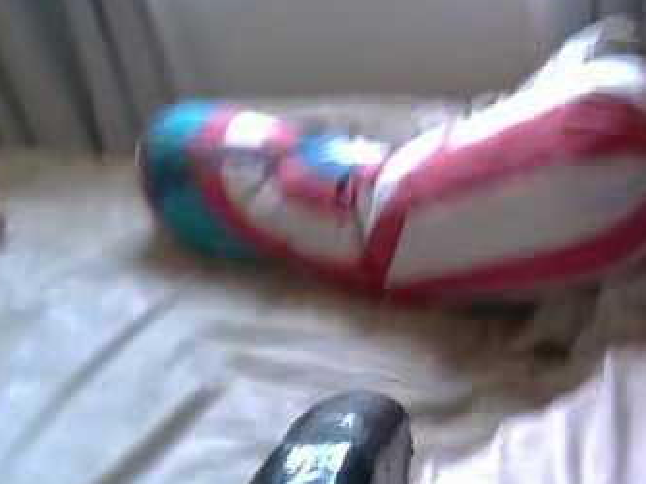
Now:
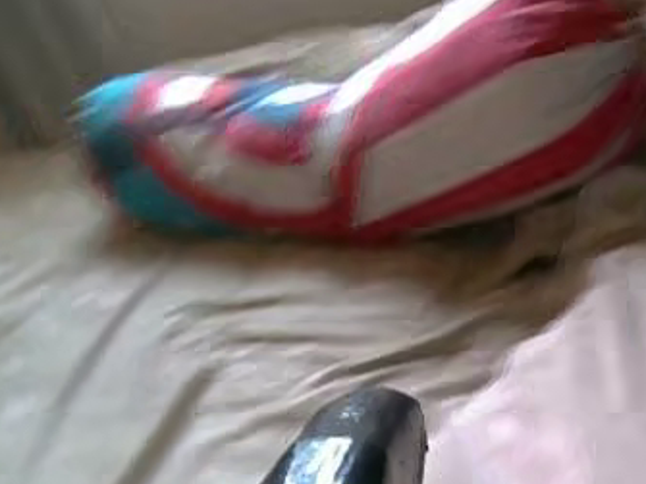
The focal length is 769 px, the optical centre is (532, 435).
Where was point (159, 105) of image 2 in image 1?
[221, 136]
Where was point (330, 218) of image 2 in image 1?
[364, 271]
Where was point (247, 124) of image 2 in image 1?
[300, 169]
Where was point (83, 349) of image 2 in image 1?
[96, 347]
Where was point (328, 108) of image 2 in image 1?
[379, 169]
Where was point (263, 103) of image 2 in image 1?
[318, 152]
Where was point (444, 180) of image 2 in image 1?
[474, 254]
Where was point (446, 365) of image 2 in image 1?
[439, 425]
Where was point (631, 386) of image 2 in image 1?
[611, 479]
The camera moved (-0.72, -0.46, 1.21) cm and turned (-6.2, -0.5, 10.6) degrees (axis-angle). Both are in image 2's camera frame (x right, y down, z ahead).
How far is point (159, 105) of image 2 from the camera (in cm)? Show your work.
Same point in image 1: (221, 136)
Lens distortion: small
Corrected for the turn = (221, 136) rotated by (6.2, 0.5, -10.6) degrees = (155, 103)
Parallax in x = 155 - 159 = -4 px, too small to triangulate
Estimated depth ≈ 91.6 cm
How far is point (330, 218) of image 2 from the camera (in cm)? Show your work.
Same point in image 1: (364, 271)
Lens distortion: small
Corrected for the turn = (364, 271) rotated by (6.2, 0.5, -10.6) degrees = (331, 217)
Parallax in x = 331 - 330 = 1 px, too small to triangulate
Estimated depth ≈ 85.8 cm
